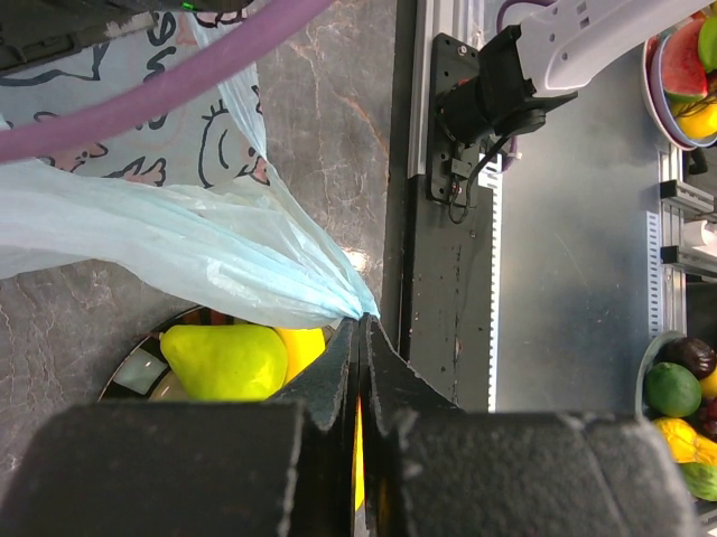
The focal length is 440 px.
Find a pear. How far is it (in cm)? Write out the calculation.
Location: (232, 363)
Opposite edges: (169, 362), (287, 362)
Apparent size = 287 - 169 = 118 px
Real size ≈ 8.0 cm
Distance from the camera = focal length * real size / apparent size = 440 * 8.0 / 118 = 29.8 cm
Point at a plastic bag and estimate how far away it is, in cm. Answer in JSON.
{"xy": [277, 285], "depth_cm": 15.4}
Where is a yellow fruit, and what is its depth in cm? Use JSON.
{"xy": [676, 430], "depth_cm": 60.6}
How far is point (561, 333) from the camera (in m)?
0.578
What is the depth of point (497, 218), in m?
0.535
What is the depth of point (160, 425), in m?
0.032
